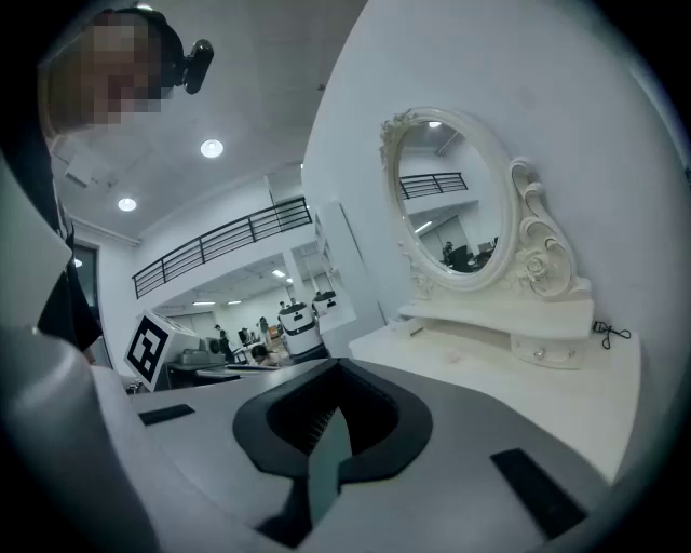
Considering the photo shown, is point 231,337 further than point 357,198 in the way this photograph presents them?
Yes

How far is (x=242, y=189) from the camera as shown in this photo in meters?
3.72

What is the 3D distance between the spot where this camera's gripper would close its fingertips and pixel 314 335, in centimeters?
279.4

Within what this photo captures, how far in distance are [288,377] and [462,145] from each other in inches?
25.07

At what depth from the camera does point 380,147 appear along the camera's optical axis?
595mm

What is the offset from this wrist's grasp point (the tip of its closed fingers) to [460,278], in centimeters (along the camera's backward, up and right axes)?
(-41.2, 4.9, 42.6)

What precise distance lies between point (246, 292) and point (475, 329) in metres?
5.46

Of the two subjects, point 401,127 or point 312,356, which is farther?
point 312,356

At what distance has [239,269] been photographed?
3478 mm

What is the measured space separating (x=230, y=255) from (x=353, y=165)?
12.092ft

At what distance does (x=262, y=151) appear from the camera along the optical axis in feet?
10.80

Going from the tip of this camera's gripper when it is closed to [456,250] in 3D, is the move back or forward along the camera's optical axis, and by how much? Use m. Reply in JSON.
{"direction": "forward", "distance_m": 0.428}

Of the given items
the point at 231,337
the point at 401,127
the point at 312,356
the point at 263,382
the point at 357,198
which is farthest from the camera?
the point at 231,337

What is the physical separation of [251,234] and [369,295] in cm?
347.9

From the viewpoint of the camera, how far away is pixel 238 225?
358.6 centimetres

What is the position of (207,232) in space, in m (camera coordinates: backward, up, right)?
(-3.424, 1.141, -3.510)

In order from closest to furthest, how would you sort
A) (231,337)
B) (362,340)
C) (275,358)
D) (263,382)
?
(263,382) → (362,340) → (275,358) → (231,337)

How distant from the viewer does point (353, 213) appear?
1352 millimetres

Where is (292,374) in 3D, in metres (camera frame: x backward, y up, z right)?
(-0.082, -0.054, -0.029)

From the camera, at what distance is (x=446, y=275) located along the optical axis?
579 mm

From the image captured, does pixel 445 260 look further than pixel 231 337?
No

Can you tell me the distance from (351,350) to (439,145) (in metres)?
0.93

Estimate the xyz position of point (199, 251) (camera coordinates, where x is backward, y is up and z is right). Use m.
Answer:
(-3.261, 0.645, -3.603)

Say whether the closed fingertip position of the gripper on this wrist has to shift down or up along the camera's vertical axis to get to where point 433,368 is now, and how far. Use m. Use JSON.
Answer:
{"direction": "down", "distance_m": 0.206}

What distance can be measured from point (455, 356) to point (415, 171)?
0.68 metres

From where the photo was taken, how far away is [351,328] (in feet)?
4.82

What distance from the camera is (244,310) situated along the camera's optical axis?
182.86 inches
